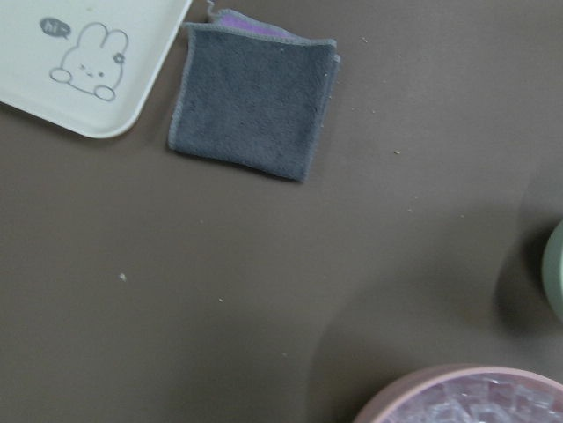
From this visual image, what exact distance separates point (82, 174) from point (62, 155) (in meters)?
0.024

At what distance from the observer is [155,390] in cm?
33.1

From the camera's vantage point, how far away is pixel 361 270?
34.8cm

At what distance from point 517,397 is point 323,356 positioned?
14.2 cm

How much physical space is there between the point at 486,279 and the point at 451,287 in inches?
1.23

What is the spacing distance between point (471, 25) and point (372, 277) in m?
0.248

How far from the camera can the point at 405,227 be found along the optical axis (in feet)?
1.158

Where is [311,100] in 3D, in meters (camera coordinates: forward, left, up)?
(0.350, -0.025, 0.094)

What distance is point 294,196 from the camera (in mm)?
351

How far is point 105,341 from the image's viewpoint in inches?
13.12

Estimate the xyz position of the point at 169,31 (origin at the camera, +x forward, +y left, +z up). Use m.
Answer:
(0.353, 0.098, 0.155)

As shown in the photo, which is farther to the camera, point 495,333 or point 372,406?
point 495,333

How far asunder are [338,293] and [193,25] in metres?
0.260

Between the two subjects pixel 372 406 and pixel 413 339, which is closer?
pixel 372 406

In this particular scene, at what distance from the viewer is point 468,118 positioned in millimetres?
364

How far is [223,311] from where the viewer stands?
340 millimetres

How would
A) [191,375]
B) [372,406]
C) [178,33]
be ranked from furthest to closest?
1. [178,33]
2. [191,375]
3. [372,406]

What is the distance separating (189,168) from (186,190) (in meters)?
0.019

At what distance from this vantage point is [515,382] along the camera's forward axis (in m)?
0.272

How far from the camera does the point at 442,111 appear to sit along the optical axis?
0.364 meters

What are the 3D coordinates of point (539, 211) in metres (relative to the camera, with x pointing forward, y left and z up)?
(0.359, -0.227, -0.002)

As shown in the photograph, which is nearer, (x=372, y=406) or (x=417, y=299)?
(x=372, y=406)

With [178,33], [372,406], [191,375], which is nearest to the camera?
[372,406]
